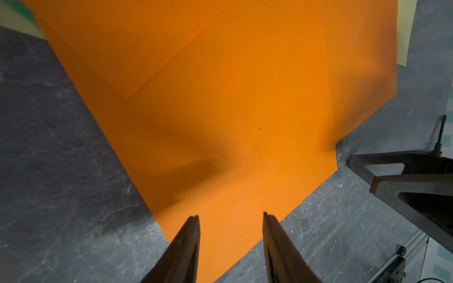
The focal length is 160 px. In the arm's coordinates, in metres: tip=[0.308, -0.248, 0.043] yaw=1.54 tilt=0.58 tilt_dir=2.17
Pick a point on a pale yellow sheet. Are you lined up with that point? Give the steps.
Pale yellow sheet: pixel (404, 10)
Going straight down, the gripper lands at: (210, 201)
Gap right in the image ~ 0.283 m
Gap up in the image ~ 0.194 m
Image right, in the arm's axes = (cos(yaw), sin(yaw)) = (cos(1.54), sin(1.54)) = (0.031, 1.000)
Image up, in the arm's axes = (-sin(yaw), cos(yaw)) = (-1.000, 0.031)
Move = gap right * image right + gap up * image up = 0.283 * (0.031, 1.000) + 0.194 * (-1.000, 0.031) = (-0.185, 0.289) m
New position = tip + move = (0.308, -0.248) + (-0.185, 0.289) = (0.123, 0.041) m
Length of the move = sqrt((-0.185)**2 + 0.289**2) = 0.343 m
Lined up (within 0.02 m)? 0.343 >= 0.02, so no
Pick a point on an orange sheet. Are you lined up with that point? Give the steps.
Orange sheet: pixel (219, 137)
Going straight down, the gripper lands at: (210, 201)
Gap right in the image ~ 0.009 m
Gap up in the image ~ 0.046 m
Image right, in the arm's axes = (cos(yaw), sin(yaw)) = (cos(1.54), sin(1.54)) = (0.031, 1.000)
Image up, in the arm's axes = (-sin(yaw), cos(yaw)) = (-1.000, 0.031)
Move = gap right * image right + gap up * image up = 0.009 * (0.031, 1.000) + 0.046 * (-1.000, 0.031) = (-0.046, 0.010) m
New position = tip + move = (0.308, -0.248) + (-0.046, 0.010) = (0.262, -0.238) m
Length of the move = sqrt((-0.046)**2 + 0.010**2) = 0.047 m
Lined up (within 0.02 m)? 0.047 >= 0.02, so no
